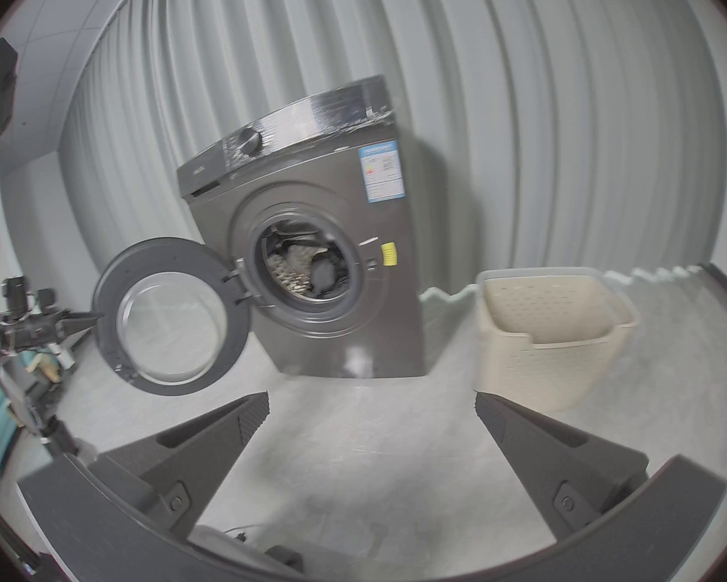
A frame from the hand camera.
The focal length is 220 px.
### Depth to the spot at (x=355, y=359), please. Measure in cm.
About 73.0 cm

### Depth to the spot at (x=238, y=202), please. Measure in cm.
About 48.3 cm

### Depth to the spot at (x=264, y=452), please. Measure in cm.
About 60.7 cm

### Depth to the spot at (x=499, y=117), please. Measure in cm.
About 62.1 cm

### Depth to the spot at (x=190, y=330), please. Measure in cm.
About 52.3 cm

